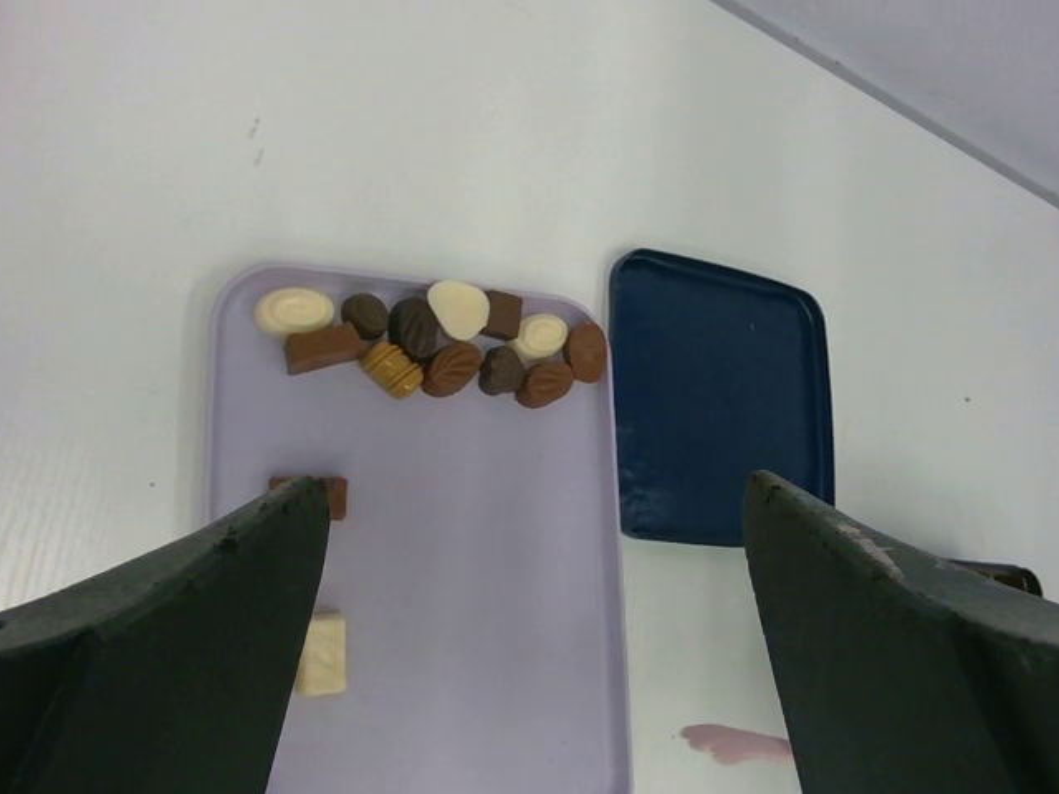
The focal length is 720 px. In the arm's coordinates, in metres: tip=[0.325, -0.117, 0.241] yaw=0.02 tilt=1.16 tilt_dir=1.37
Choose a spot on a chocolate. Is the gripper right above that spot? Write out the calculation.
Chocolate: at (323, 348)
Going straight down, the gripper lands at: (320, 531)
Error right in the image ≈ -0.007 m
Error up in the image ≈ 0.086 m
Image right, in the arm's axes = (cos(yaw), sin(yaw)) = (cos(0.02), sin(0.02)) = (1.000, 0.020)
Image up, in the arm's axes = (-sin(yaw), cos(yaw)) = (-0.020, 1.000)
Move = error right · image right + error up · image up = -0.007 · (1.000, 0.020) + 0.086 · (-0.020, 1.000) = (-0.009, 0.086) m
New position = tip + move = (0.325, -0.117) + (-0.009, 0.086) = (0.316, -0.031) m
Distance to move = √((-0.009)² + 0.086²) = 0.086 m
Lined up (within 0.02 m)? 0.086 ≥ 0.02, so no
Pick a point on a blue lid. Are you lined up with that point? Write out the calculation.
Blue lid: at (723, 412)
Going straight down, the gripper lands at: (320, 531)
Error right in the image ≈ 0.259 m
Error up in the image ≈ 0.083 m
Image right, in the arm's axes = (cos(yaw), sin(yaw)) = (cos(0.02), sin(0.02)) = (1.000, 0.020)
Image up, in the arm's axes = (-sin(yaw), cos(yaw)) = (-0.020, 1.000)
Move = error right · image right + error up · image up = 0.259 · (1.000, 0.020) + 0.083 · (-0.020, 1.000) = (0.257, 0.088) m
New position = tip + move = (0.325, -0.117) + (0.257, 0.088) = (0.582, -0.029) m
Distance to move = √(0.257² + 0.088²) = 0.272 m
Lined up (within 0.02 m)? 0.272 ≥ 0.02, so no
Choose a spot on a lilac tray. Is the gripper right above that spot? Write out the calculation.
Lilac tray: at (470, 579)
Going straight down, the gripper lands at: (320, 531)
Error right in the image ≈ 0.079 m
Error up in the image ≈ -0.024 m
Image right, in the arm's axes = (cos(yaw), sin(yaw)) = (cos(0.02), sin(0.02)) = (1.000, 0.020)
Image up, in the arm's axes = (-sin(yaw), cos(yaw)) = (-0.020, 1.000)
Move = error right · image right + error up · image up = 0.079 · (1.000, 0.020) + (-0.024) · (-0.020, 1.000) = (0.079, -0.022) m
New position = tip + move = (0.325, -0.117) + (0.079, -0.022) = (0.404, -0.139) m
Distance to move = √(0.079² + (-0.022)²) = 0.082 m
Lined up (within 0.02 m)? 0.082 ≥ 0.02, so no
